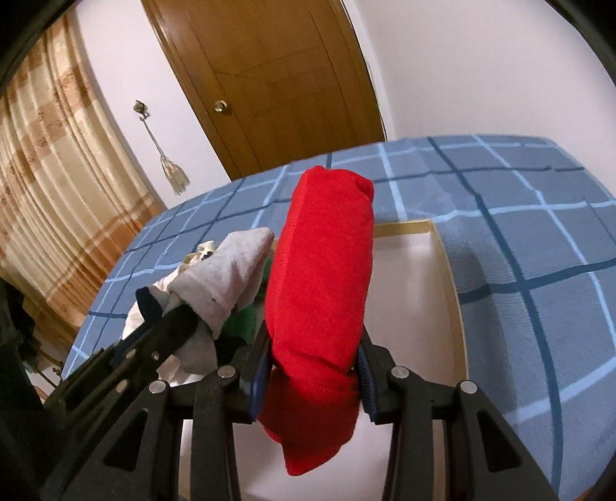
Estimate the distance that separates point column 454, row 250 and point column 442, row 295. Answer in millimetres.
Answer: 48mm
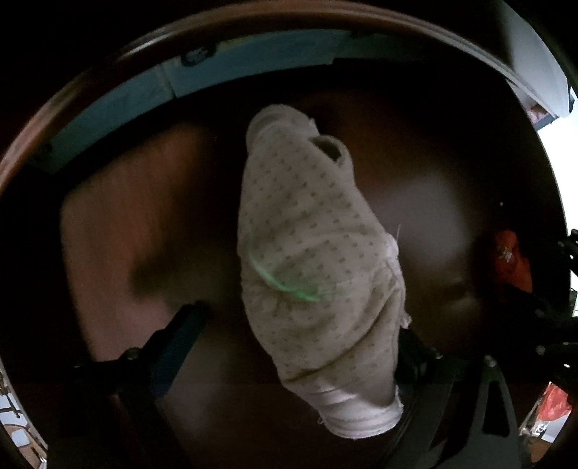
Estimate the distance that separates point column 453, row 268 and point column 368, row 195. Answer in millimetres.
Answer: 90mm
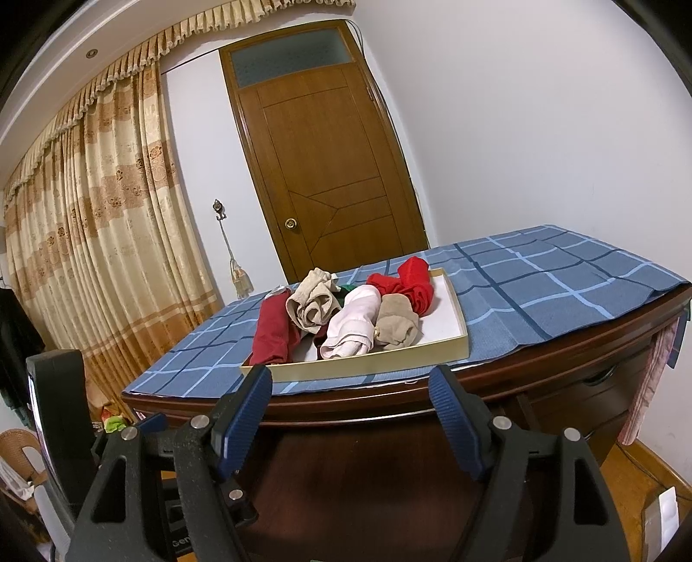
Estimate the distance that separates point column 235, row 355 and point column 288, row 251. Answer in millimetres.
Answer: 1009mm
